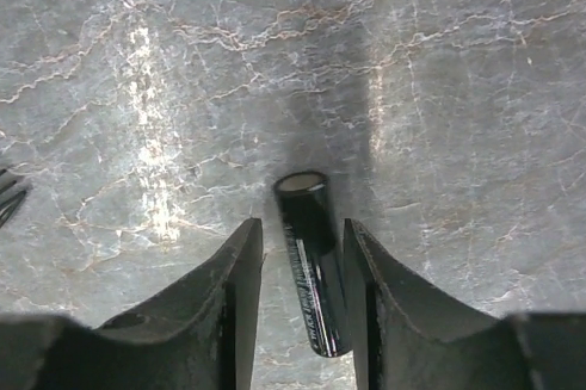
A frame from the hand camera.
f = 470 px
How far does the camera sit from the short black cylinder at (302, 193)? No need to be exact.
Answer: 15 centimetres
